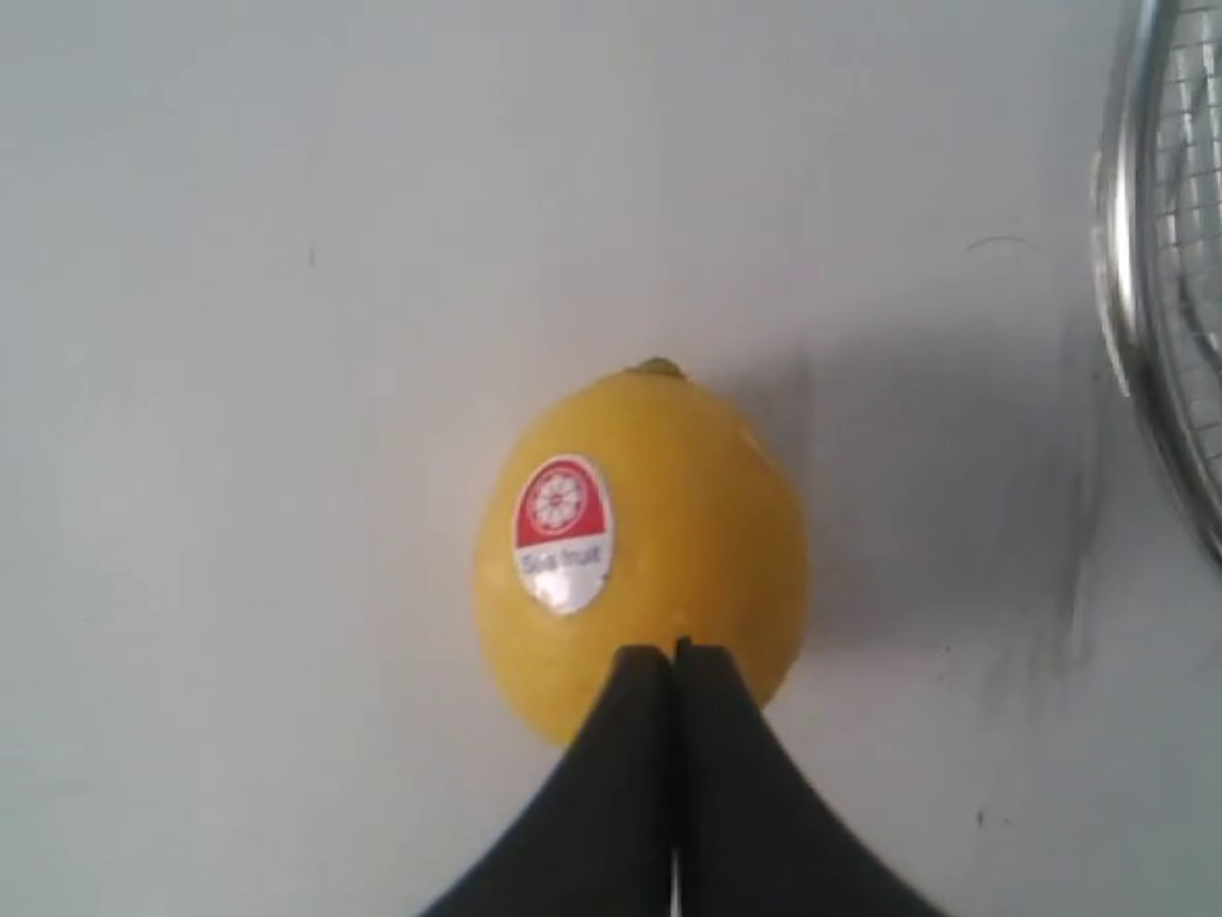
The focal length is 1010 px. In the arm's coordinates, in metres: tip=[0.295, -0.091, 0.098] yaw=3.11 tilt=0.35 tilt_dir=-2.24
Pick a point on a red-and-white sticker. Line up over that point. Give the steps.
Red-and-white sticker: pixel (562, 533)
Spot straight below the gripper: (626, 651)
Offset right in the picture: about -0.009 m
Offset up in the picture: about 0.018 m
Picture right, in the arm's axes = (cos(yaw), sin(yaw)) = (cos(3.11), sin(3.11)) = (-1.000, 0.032)
Picture up, in the arm's axes = (-sin(yaw), cos(yaw)) = (-0.032, -1.000)
Move = offset right * picture right + offset up * picture up = -0.009 * (-1.000, 0.032) + 0.018 * (-0.032, -1.000) = (0.008, -0.018) m
Goal = tip + move = (0.295, -0.091) + (0.008, -0.018) = (0.303, -0.109) m
Length of the move = sqrt(0.008^2 + (-0.018)^2) = 0.01970 m
Lined up already (within 0.02 m)? 0.01970 < 0.02, so yes
